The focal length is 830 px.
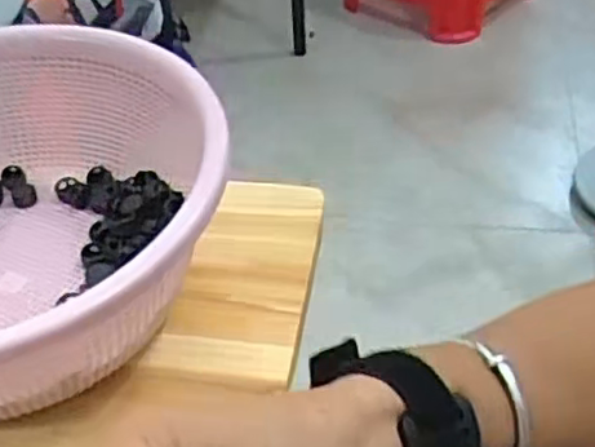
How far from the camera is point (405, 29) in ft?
7.166

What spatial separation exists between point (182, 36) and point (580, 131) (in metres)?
0.957

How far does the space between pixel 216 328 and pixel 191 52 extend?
1.768 m

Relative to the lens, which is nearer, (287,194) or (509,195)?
(287,194)

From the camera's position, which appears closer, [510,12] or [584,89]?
[584,89]

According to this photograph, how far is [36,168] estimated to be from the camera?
0.564 meters

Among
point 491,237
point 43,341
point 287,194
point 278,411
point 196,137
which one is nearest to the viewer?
point 278,411

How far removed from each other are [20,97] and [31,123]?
0.020 metres

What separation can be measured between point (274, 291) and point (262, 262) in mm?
27

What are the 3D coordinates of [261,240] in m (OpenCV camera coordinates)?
(-0.024, 0.011, 0.528)

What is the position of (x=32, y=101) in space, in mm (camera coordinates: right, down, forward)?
(-177, -82, 540)

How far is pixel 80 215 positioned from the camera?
1.766 feet

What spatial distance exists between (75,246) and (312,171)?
128.8 cm

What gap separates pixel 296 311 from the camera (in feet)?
1.570

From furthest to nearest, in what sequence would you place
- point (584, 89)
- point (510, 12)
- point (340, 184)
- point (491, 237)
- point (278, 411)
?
1. point (510, 12)
2. point (584, 89)
3. point (340, 184)
4. point (491, 237)
5. point (278, 411)

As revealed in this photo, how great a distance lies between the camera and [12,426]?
41.3 centimetres

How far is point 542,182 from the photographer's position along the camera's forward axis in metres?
1.905

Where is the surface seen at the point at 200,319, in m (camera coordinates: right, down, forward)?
(-0.057, 0.056, 0.474)

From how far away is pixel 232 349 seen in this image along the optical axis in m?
0.459

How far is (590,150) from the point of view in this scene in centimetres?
180.8

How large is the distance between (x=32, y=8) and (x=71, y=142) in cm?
123.1

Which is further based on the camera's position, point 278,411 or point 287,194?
point 287,194

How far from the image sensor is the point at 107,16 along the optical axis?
1925 mm
